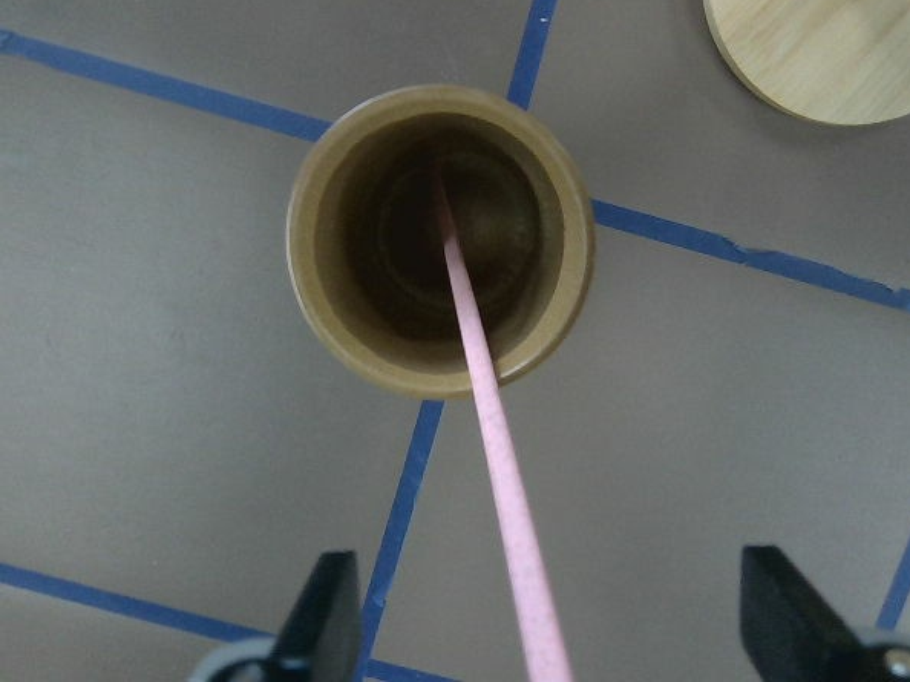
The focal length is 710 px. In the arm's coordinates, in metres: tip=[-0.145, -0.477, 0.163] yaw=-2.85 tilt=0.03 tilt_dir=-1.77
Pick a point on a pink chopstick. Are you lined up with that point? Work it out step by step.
Pink chopstick: at (492, 406)
Where the gripper would land: (545, 570)
Error right in the picture ≈ -0.011 m
Error up in the picture ≈ 0.033 m
Picture right, in the arm's axes = (cos(yaw), sin(yaw)) = (cos(-2.85), sin(-2.85)) = (-0.958, -0.287)
Picture up, in the arm's axes = (-sin(yaw), cos(yaw)) = (0.287, -0.958)
Move = error right · picture right + error up · picture up = -0.011 · (-0.958, -0.287) + 0.033 · (0.287, -0.958) = (0.020, -0.028) m
Target = tip + move = (-0.145, -0.477) + (0.020, -0.028) = (-0.125, -0.505) m
Length of the move = √(0.020² + (-0.028)²) = 0.034 m
Lined up (within 0.02 m)? 0.034 ≥ 0.02, so no
